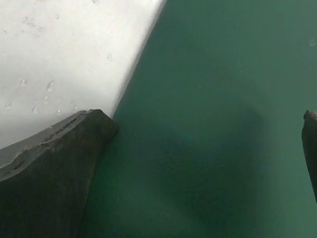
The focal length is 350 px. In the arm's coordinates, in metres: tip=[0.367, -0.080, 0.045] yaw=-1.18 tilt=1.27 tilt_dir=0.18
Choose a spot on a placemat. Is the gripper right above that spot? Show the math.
Placemat: at (270, 37)
Where the gripper would land: (172, 128)
Offset right in the image ≈ 0.065 m
Offset up in the image ≈ 0.063 m
Image right, in the arm's axes = (cos(yaw), sin(yaw)) = (cos(-1.18), sin(-1.18)) = (0.381, -0.925)
Image up, in the arm's axes = (-sin(yaw), cos(yaw)) = (0.925, 0.381)
Move = offset right * image right + offset up * image up = 0.065 * (0.381, -0.925) + 0.063 * (0.925, 0.381) = (0.083, -0.036) m
Target = tip + move = (0.367, -0.080) + (0.083, -0.036) = (0.450, -0.116) m
Length of the move = sqrt(0.083^2 + (-0.036)^2) = 0.090 m
Lined up (within 0.02 m)? 0.090 >= 0.02, so no
